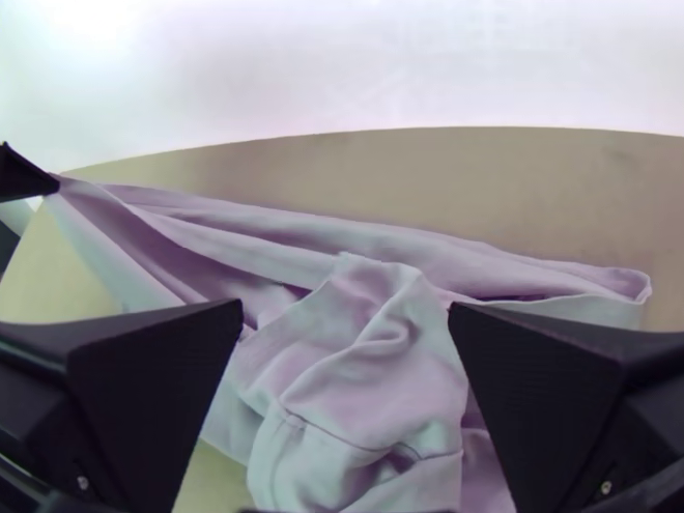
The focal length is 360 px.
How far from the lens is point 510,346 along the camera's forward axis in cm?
7.7

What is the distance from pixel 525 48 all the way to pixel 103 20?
47.5cm

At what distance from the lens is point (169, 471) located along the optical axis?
0.068 meters

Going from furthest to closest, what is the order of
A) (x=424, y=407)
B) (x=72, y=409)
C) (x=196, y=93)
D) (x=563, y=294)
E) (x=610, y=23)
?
(x=196, y=93) → (x=610, y=23) → (x=563, y=294) → (x=424, y=407) → (x=72, y=409)

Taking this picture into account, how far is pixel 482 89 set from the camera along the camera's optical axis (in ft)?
1.028

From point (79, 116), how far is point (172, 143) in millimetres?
192

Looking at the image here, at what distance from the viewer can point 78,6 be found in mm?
260

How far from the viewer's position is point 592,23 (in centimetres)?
21.8

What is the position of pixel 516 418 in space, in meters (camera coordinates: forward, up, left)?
(0.073, -0.041, -0.042)

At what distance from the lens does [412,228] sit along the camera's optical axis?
282 mm

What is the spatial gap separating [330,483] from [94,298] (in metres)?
0.348

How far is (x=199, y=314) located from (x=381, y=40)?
1.025 ft

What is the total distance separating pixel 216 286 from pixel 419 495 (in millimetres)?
212

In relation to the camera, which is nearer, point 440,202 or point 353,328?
point 353,328

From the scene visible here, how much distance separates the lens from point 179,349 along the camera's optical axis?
0.076 metres

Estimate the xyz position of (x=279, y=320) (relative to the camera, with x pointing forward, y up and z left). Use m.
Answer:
(0.204, -0.038, 0.036)

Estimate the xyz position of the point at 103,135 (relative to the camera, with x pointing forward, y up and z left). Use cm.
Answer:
(45.9, 18.6, 39.1)

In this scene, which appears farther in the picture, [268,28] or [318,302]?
[268,28]

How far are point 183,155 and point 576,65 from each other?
1.576 feet

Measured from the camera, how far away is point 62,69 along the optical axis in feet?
1.132

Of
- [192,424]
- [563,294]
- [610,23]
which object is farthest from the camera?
[610,23]

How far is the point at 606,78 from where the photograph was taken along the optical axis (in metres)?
0.260

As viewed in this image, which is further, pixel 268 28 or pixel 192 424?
pixel 268 28
